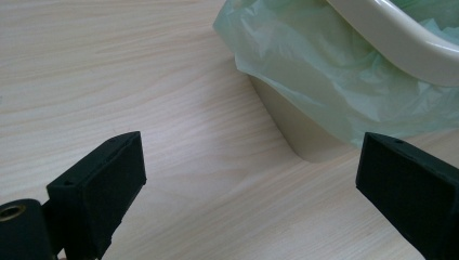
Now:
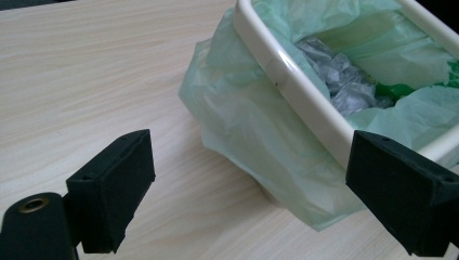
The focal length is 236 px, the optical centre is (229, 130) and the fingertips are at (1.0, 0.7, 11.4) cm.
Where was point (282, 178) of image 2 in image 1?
[321, 90]
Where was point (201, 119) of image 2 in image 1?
[235, 48]
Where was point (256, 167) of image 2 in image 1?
[291, 84]
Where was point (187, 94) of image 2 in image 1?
[223, 22]
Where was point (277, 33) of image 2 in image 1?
out of view
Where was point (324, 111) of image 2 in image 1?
[378, 2]
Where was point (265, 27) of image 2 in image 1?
out of view
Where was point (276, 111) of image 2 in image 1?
[320, 21]
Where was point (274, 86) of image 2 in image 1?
out of view
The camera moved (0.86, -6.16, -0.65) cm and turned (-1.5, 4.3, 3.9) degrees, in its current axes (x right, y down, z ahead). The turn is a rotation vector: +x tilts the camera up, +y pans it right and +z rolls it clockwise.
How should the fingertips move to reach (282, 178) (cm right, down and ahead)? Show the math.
Same point in image 1: (321, 90)
Lens distortion: small
Without the rotation = (321, 90) rotated by (1.5, -4.3, -3.9) degrees = (299, 79)
Shift in y = 79 - 178 = -99 px
Pixels from centre = 79 - 130 = -51 px
Depth = (focal length * move down - pixels from centre * move ahead) / shift = (236 * (-6.16) - (-51) * (-0.65)) / (-99) = (-1453.76 - 33.15) / (-99) = -1486.91 / (-99) = 15.0 cm
Right of the camera = (x - centre x) * depth / focal length = (282 - 229) * 15.0 / 236 = 3.4 cm
Down from the camera = (y - centre y) * depth / focal length = (178 - 130) * 15.0 / 236 = 3.1 cm
Offset = (right, down, depth) - fingertips = (3.4, 3.1, 15.0) - (1.0, 0.7, 11.4) = (2.4, 2.4, 3.6) cm
Between the fingers? no
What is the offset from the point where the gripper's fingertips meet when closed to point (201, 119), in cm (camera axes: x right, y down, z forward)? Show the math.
Same point in image 1: (235, 48)
Lens distortion: small
Without the rotation = (235, 48) rotated by (1.5, -4.3, -3.9) degrees = (211, 41)
Shift in y = 41 - 119 = -78 px
Pixels from centre = 41 - 130 = -89 px
Depth = (focal length * move down - pixels from centre * move ahead) / shift = (236 * (-6.16) - (-89) * (-0.65)) / (-78) = (-1453.76 - 57.85) / (-78) = -1511.61 / (-78) = 19.4 cm
Right of the camera = (x - centre x) * depth / focal length = (201 - 229) * 19.4 / 236 = -2.3 cm
Down from the camera = (y - centre y) * depth / focal length = (119 - 130) * 19.4 / 236 = -0.9 cm
Offset = (right, down, depth) - fingertips = (-2.3, -0.9, 19.4) - (1.0, 0.7, 11.4) = (-3.3, -1.6, 8.0) cm
Between the fingers? no
